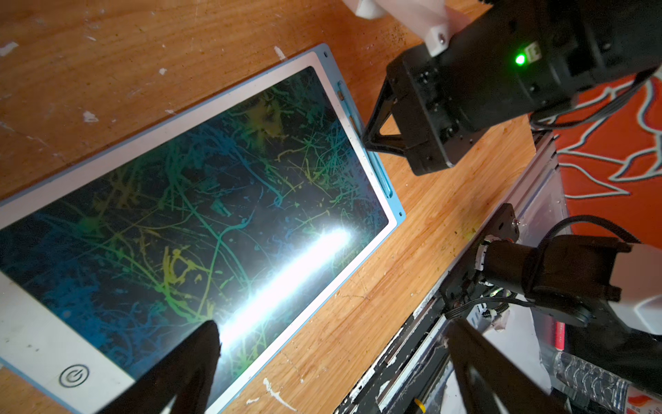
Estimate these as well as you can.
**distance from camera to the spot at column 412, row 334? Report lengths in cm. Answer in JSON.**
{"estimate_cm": 29.8}

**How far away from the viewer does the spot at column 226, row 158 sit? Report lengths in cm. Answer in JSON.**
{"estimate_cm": 17.8}

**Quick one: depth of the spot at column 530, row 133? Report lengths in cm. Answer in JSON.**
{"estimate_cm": 41.4}

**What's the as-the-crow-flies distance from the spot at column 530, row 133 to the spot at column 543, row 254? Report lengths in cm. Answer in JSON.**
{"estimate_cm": 23.6}

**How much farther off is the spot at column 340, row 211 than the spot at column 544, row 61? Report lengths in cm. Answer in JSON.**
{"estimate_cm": 11.8}

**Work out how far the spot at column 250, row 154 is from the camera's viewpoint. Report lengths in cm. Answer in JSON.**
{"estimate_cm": 18.6}

